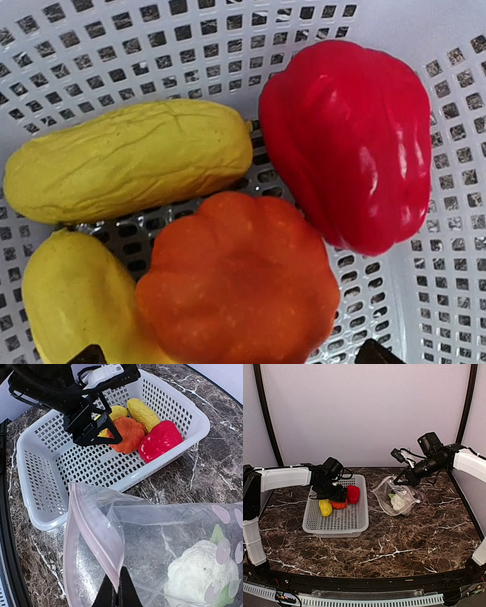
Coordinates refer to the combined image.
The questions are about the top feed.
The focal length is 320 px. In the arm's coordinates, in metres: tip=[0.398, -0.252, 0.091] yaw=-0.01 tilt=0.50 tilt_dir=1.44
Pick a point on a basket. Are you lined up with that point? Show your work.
Basket: at (454, 296)
Going straight down, the gripper lands at: (232, 360)
Gap right in the image ≈ 0.117 m
Gap up in the image ≈ 0.003 m
Image right, in the arm's axes = (cos(yaw), sin(yaw)) = (cos(-0.01), sin(-0.01)) = (1.000, -0.010)
Image up, in the arm's axes = (-sin(yaw), cos(yaw)) = (0.010, 1.000)
Move = gap right * image right + gap up * image up = 0.117 * (1.000, -0.010) + 0.003 * (0.010, 1.000) = (0.117, 0.002) m
New position = tip + move = (0.398, -0.252) + (0.117, 0.002) = (0.515, -0.250) m
Distance to move = sqrt(0.117^2 + 0.002^2) = 0.117 m
Lined up (within 0.02 m)? 0.117 >= 0.02, so no
